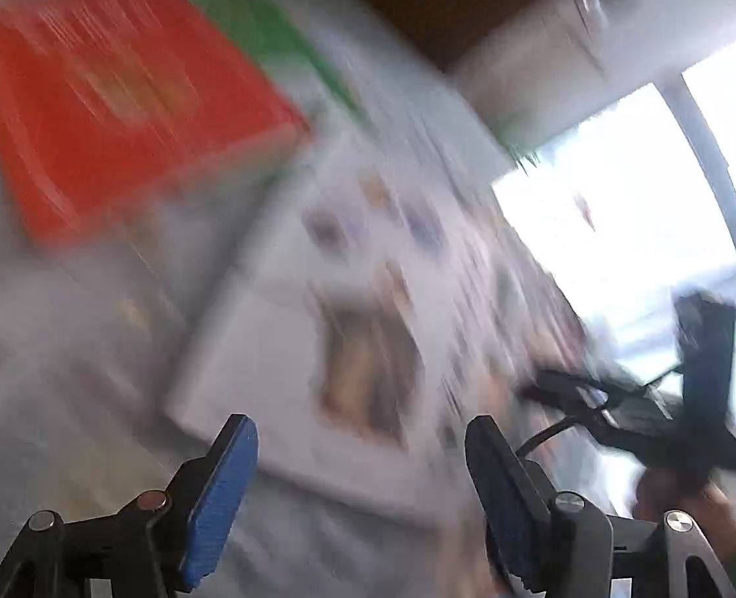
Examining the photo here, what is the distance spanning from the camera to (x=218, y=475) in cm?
8.6

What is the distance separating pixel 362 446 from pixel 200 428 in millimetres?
84

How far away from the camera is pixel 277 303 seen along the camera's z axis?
199mm

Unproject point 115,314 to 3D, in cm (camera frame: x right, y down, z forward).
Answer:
(-10.8, 0.6, 14.7)

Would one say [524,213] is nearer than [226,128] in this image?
No

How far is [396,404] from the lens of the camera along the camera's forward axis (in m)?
0.220

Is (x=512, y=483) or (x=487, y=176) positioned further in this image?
(x=487, y=176)

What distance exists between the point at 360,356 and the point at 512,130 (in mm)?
1797

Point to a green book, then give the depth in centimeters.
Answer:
(283, 46), 27.6 centimeters

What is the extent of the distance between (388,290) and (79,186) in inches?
7.28

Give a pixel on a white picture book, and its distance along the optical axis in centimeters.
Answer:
(364, 341), 22.2 centimeters

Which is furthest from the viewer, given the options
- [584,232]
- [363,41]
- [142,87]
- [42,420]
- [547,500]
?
[584,232]

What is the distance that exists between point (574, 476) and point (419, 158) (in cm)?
31.6

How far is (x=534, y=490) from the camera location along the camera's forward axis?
80mm

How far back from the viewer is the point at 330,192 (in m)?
0.247

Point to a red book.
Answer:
[114, 91]

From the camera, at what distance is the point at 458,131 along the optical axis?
0.402 metres

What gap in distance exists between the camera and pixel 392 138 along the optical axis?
0.312 meters

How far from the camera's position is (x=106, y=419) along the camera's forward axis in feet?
0.431

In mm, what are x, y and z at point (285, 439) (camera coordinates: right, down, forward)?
(-38, 65, 175)
